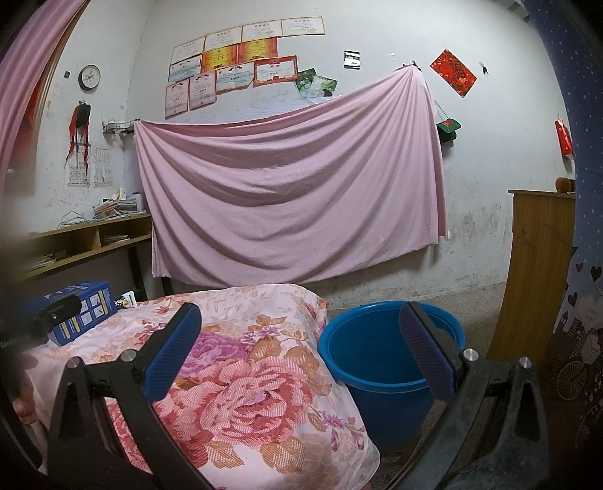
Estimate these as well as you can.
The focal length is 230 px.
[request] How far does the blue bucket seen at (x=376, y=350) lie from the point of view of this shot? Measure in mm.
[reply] The camera is 483 mm from the blue bucket seen at (x=376, y=350).
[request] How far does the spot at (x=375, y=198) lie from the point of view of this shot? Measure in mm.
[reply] The camera is 1190 mm from the spot at (x=375, y=198).
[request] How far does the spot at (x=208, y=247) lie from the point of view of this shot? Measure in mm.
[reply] The camera is 1276 mm from the spot at (x=208, y=247).
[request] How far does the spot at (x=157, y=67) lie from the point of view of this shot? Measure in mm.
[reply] The camera is 1191 mm from the spot at (x=157, y=67).
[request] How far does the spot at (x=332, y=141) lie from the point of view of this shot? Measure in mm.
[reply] The camera is 1189 mm from the spot at (x=332, y=141).
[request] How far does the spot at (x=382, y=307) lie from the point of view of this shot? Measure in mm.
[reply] The camera is 488 mm from the spot at (x=382, y=307).
